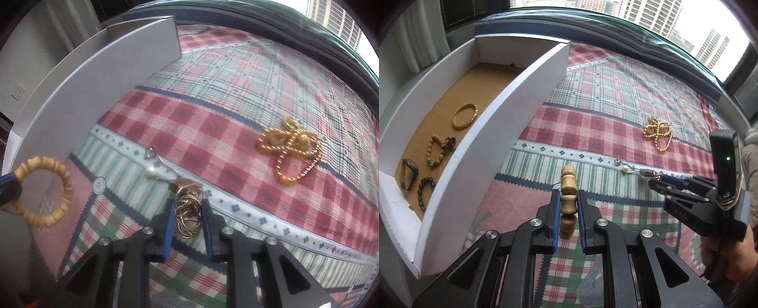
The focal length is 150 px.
Along the camera's viewing axis, the spot at pixel (569, 35) is 0.386 m out.
Weighing the white box located at (511, 99) against the plaid cloth located at (592, 123) for camera distance, the nearer is the white box.
Between the spot at pixel (633, 189) and the spot at pixel (567, 233), the more distant from the lens is the spot at pixel (633, 189).
Measured in 3D, the distance from the white box located at (511, 99) to the spot at pixel (464, 51) is 0.321 m.
